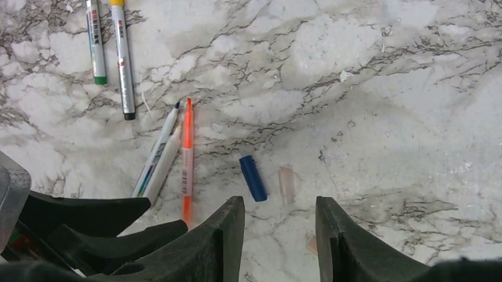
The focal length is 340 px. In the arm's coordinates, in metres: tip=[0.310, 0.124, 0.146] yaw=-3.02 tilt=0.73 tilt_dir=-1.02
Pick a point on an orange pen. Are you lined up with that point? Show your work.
Orange pen: at (187, 129)
Going straight down, the gripper lands at: (344, 149)
Offset right in the picture ≈ -0.143 m
Offset up in the picture ≈ 0.011 m
Picture right, in the arm's axes = (cos(yaw), sin(yaw)) = (cos(-3.02), sin(-3.02)) = (-0.993, -0.121)
Picture up, in the arm's axes = (-sin(yaw), cos(yaw)) = (0.121, -0.993)
Move = offset right × picture right + offset up × picture up = -0.143 × (-0.993, -0.121) + 0.011 × (0.121, -0.993) = (0.143, 0.006) m
Target = tip + move = (0.310, 0.124) + (0.143, 0.006) = (0.453, 0.130) m
Length of the move = √(0.143² + 0.006²) = 0.143 m
Lined up (within 0.02 m)? 0.143 ≥ 0.02, so no
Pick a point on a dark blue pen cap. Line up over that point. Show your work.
Dark blue pen cap: at (249, 168)
Going straight down, the gripper lands at: (344, 149)
Offset right in the picture ≈ -0.081 m
Offset up in the picture ≈ -0.020 m
Picture right, in the arm's axes = (cos(yaw), sin(yaw)) = (cos(-3.02), sin(-3.02)) = (-0.993, -0.121)
Picture up, in the arm's axes = (-sin(yaw), cos(yaw)) = (0.121, -0.993)
Move = offset right × picture right + offset up × picture up = -0.081 × (-0.993, -0.121) + (-0.020) × (0.121, -0.993) = (0.078, 0.030) m
Target = tip + move = (0.310, 0.124) + (0.078, 0.030) = (0.388, 0.154) m
Length of the move = √(0.078² + 0.030²) = 0.084 m
Lined up to begin with (within 0.02 m)? 0.084 ≥ 0.02, so no
